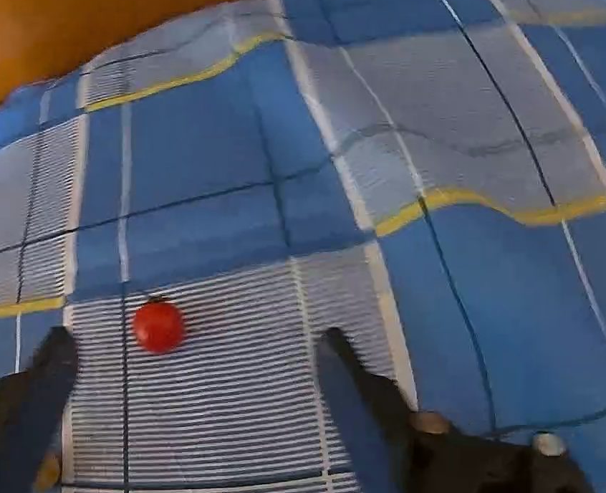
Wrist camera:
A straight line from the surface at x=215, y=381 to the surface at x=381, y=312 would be 9cm long.
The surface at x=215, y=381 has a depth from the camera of 20cm.
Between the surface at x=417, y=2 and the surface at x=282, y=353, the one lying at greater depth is the surface at x=417, y=2.
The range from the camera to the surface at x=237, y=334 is 21cm.
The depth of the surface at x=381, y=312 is 21cm.
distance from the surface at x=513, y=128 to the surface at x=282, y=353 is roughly 19cm
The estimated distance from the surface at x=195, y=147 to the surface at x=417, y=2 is 21cm.
